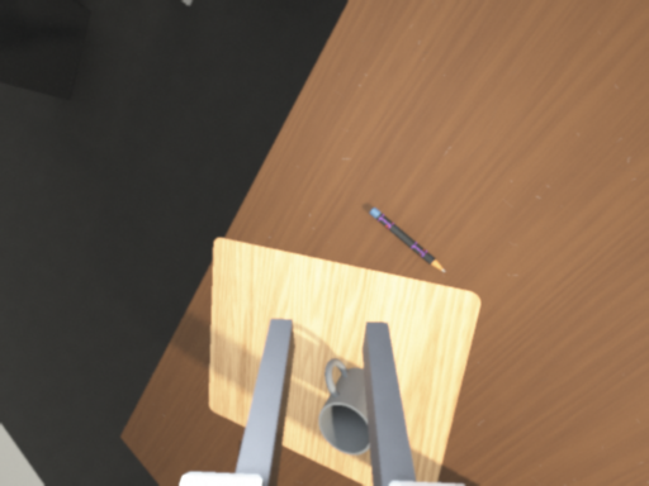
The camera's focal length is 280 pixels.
> Which of pixel x=437, y=384 or pixel x=217, y=401 is the shorter distance from the camera?
A. pixel x=217, y=401
B. pixel x=437, y=384
B. pixel x=437, y=384
> The mug at pixel x=341, y=418 vs pixel x=96, y=49: is the first one nearer the camera?
A. No
B. Yes
B. Yes
> What depth would a depth sensor at the camera report for the pencil at pixel x=406, y=238?
A. 1.21 m
B. 0.65 m
C. 0.35 m
C. 0.35 m
> How much more distant than pixel x=541, y=114 is pixel x=224, y=20?
A. 0.28 m
B. 0.57 m
C. 2.31 m
D. 1.15 m
D. 1.15 m
> What's the depth of pixel x=546, y=46 in this frame?
A. 0.42 m
B. 0.19 m
C. 0.63 m
D. 0.28 m
D. 0.28 m
